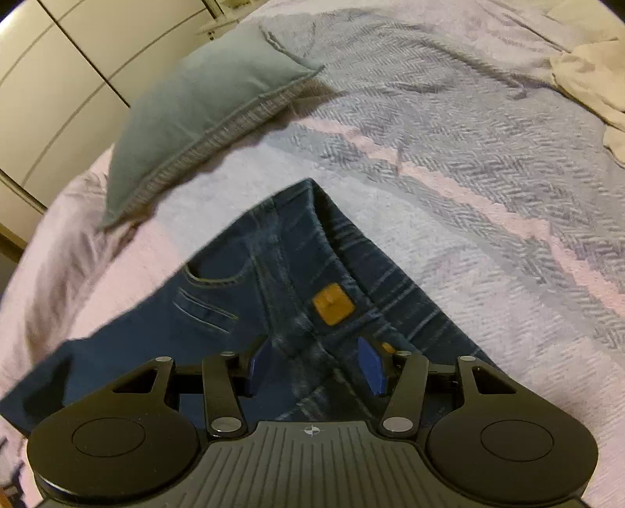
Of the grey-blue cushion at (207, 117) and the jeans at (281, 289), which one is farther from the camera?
I think the grey-blue cushion.

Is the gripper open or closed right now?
The gripper is open, with a wide gap between its two fingers.

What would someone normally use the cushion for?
It's normally used to rest or lean on, or to decorate a bed or sofa.

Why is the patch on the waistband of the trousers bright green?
The patch isn't green; it's an orange-tan colour.

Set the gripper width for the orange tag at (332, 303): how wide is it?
Somewhere near 0.027 meters.

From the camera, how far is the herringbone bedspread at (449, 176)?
That's 0.242 meters.

